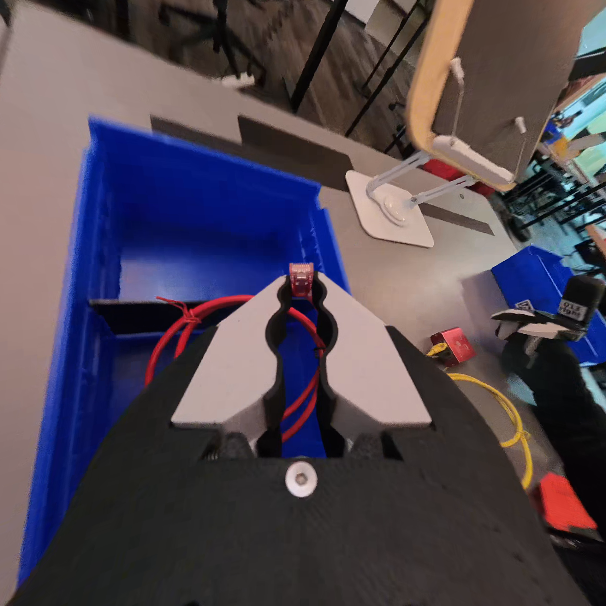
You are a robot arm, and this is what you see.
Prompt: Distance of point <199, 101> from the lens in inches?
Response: 16.1 inches

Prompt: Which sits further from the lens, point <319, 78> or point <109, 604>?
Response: point <319, 78>

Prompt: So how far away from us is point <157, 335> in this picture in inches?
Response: 9.7 inches

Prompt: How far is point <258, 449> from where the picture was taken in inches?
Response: 8.4 inches

